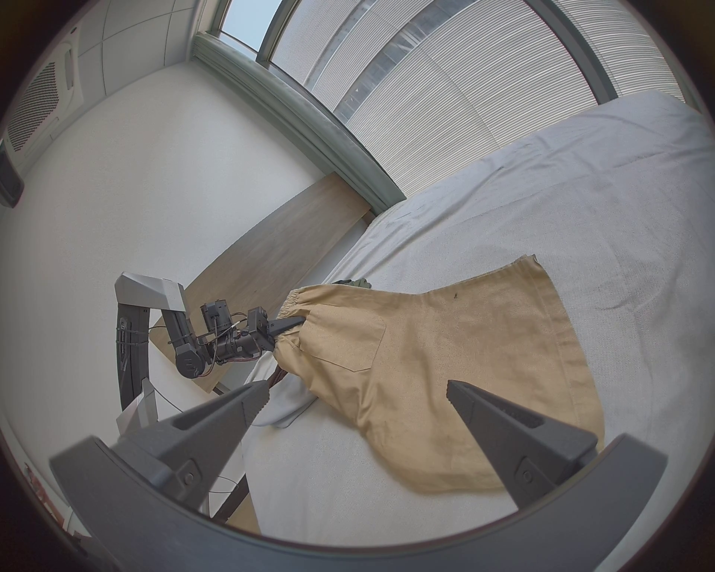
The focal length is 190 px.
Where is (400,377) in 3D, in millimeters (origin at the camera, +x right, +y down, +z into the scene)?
(60, 125, 249)

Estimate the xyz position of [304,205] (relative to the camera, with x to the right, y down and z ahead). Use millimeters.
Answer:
(-324, -506, 1119)

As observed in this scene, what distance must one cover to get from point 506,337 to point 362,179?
4.262 ft

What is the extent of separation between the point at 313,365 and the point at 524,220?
45.7 cm

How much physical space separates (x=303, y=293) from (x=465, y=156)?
112.0cm

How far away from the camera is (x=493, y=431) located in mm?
51

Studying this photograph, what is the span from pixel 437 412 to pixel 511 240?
0.296 meters

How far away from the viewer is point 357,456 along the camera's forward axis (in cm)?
20.0

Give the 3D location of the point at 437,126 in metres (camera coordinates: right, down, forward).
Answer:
(0.443, -0.874, 0.819)

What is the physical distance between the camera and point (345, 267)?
926 mm

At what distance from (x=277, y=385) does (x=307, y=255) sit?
0.777 metres

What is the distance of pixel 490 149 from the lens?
2.447 feet

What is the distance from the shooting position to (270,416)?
1.126ft

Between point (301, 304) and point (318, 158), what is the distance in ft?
4.212

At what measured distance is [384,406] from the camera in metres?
0.226

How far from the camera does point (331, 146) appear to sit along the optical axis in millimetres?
1091

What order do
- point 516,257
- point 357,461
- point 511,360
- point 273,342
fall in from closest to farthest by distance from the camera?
point 511,360, point 357,461, point 516,257, point 273,342

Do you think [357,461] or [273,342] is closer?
[357,461]

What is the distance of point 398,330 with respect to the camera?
12.57 inches

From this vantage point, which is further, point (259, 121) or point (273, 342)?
point (259, 121)

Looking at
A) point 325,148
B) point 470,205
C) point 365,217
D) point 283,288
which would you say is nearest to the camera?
point 470,205

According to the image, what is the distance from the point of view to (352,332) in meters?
0.325

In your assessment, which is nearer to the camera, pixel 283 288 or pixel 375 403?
pixel 375 403
